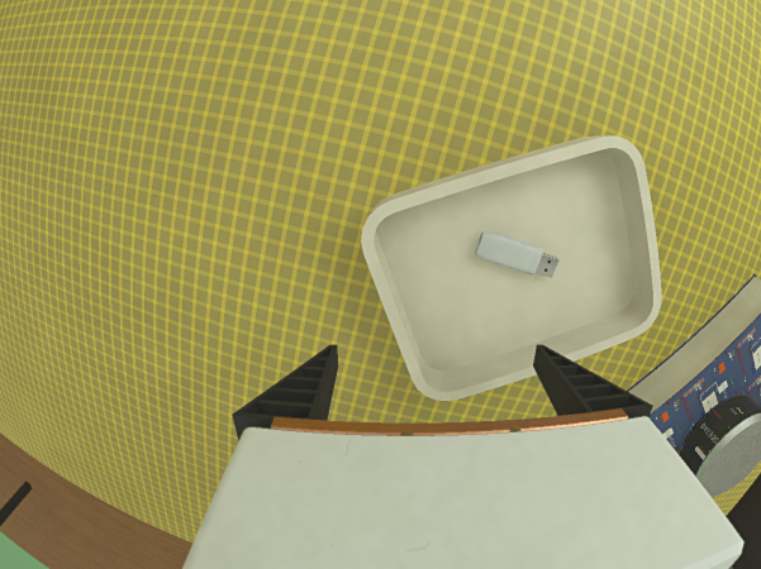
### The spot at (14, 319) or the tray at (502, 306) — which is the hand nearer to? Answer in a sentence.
Looking at the spot at (14, 319) and the tray, the one closer to the robot's fingers is the tray.

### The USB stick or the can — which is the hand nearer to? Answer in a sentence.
Looking at the USB stick and the can, the one closer to the robot's fingers is the USB stick.

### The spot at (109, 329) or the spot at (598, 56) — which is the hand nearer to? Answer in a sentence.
Looking at the spot at (109, 329) and the spot at (598, 56), the one closer to the robot's fingers is the spot at (598, 56).

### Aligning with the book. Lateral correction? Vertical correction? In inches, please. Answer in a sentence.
Relative to where the gripper currently aims, the book lies 8.5 inches right and 1.4 inches down.

